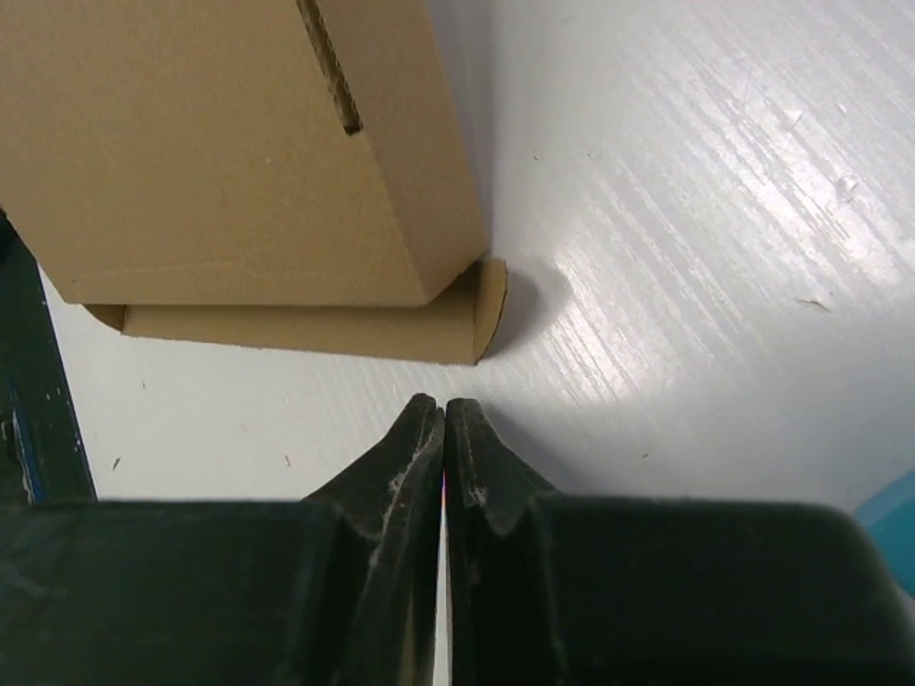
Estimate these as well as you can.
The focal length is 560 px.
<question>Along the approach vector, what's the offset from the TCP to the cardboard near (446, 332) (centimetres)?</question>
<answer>2.0 cm more.</answer>
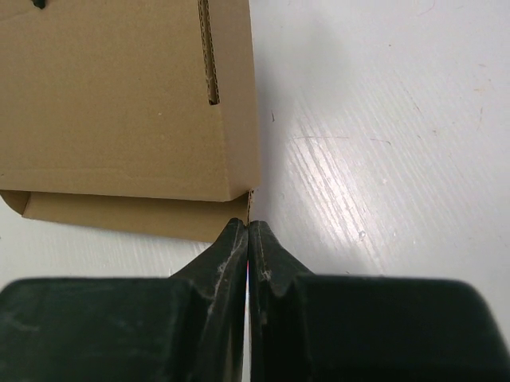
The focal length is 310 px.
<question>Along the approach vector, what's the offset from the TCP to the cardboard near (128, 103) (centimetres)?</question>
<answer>4.6 cm more.</answer>
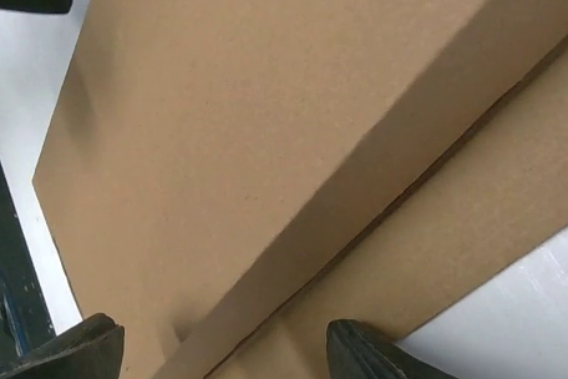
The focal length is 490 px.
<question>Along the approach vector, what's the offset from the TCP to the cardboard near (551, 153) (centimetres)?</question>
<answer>0.7 cm more.</answer>
